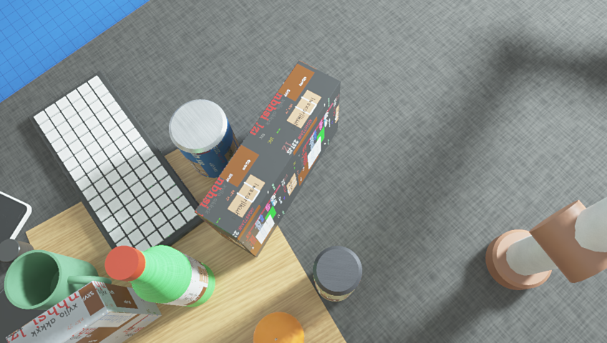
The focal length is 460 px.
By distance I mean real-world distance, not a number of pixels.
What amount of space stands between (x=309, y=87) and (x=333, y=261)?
20.4 cm

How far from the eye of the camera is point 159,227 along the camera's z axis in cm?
63.5

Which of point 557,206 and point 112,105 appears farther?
point 112,105

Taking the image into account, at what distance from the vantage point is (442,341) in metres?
0.586

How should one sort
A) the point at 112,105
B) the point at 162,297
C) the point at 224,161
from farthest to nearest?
the point at 112,105 → the point at 224,161 → the point at 162,297

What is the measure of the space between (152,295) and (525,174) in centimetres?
51.7

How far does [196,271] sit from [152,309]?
10.9 centimetres

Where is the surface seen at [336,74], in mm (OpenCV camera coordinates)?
(51, -151, 715)

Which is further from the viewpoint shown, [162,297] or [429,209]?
[429,209]

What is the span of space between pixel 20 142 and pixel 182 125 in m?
0.309

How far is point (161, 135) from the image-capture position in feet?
2.282

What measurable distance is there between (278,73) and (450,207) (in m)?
0.328

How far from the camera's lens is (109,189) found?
0.652 meters

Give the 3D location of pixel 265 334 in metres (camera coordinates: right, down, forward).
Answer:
(-0.045, 0.193, 0.545)

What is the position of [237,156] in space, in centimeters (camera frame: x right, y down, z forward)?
(-7.5, -1.7, 51.9)

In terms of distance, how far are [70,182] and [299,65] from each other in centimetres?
37.7

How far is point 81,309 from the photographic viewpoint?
0.461 meters

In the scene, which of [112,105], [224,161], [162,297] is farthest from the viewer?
[112,105]

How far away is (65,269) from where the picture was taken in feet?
1.805

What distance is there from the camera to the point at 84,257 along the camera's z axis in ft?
2.100

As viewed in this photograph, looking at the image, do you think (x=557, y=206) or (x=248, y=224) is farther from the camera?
(x=557, y=206)

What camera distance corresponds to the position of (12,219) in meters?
0.655

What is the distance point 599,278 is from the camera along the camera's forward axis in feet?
1.976
